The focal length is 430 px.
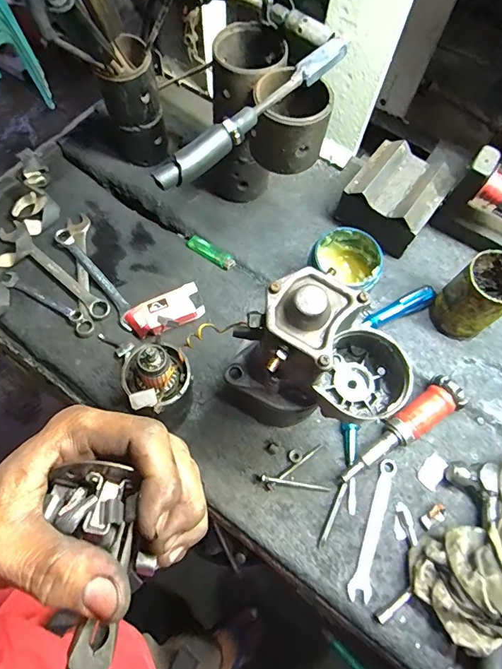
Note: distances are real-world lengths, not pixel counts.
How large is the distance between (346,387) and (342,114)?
25.35 inches

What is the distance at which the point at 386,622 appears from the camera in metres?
0.49

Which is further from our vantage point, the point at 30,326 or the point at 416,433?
the point at 30,326

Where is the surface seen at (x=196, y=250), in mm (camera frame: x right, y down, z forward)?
(-85, -130, 661)

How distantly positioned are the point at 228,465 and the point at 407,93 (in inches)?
39.00

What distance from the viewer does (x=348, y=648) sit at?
119.9 cm

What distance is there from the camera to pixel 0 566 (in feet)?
0.57

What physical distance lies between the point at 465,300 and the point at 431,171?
0.21 m

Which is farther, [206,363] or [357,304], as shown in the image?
[206,363]

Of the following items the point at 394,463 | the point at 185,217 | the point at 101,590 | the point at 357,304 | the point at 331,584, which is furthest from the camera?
the point at 185,217

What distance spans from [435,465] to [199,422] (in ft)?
0.98

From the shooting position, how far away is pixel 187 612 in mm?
1196

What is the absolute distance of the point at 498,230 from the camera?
0.65 m

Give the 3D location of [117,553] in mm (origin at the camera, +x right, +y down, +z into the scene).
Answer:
(-57, 94, 188)

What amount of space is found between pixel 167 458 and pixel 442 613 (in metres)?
0.43

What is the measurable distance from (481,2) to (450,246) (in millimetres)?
1937

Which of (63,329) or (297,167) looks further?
(63,329)

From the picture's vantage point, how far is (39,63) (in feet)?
6.90

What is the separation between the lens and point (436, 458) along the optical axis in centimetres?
56.1

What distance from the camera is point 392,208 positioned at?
615 mm

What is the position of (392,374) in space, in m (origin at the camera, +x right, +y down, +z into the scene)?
(0.134, 0.037, 0.420)

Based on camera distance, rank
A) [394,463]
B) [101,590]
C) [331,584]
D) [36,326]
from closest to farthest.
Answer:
[101,590], [331,584], [394,463], [36,326]

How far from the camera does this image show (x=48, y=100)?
2229 millimetres
